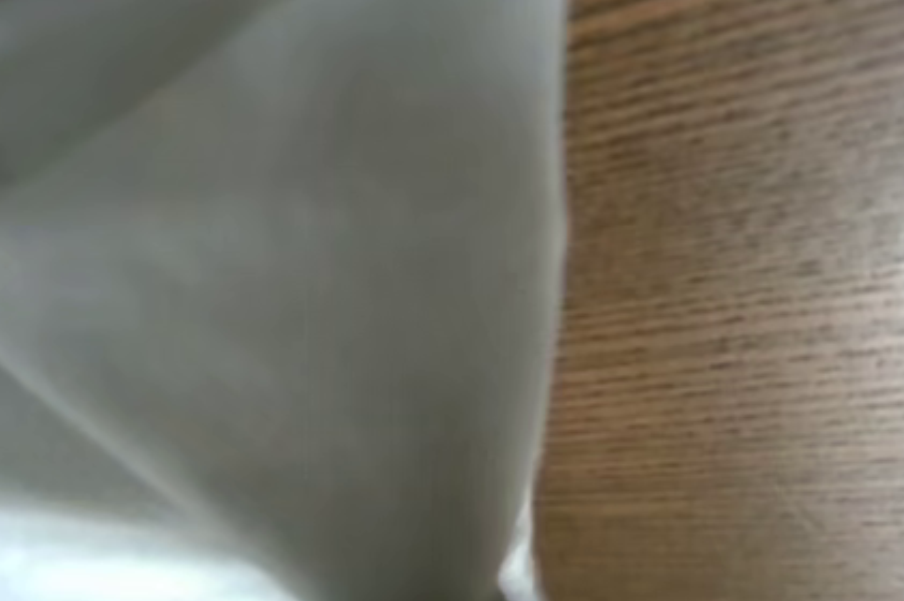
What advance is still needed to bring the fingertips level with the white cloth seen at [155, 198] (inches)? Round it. 1 in
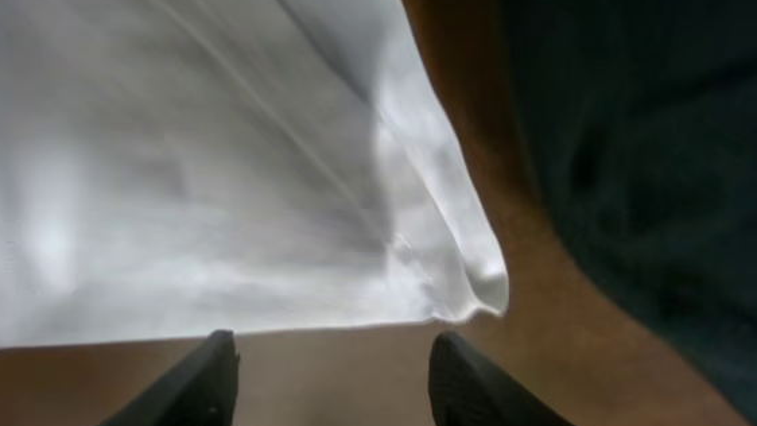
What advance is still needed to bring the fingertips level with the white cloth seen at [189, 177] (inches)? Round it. 2 in
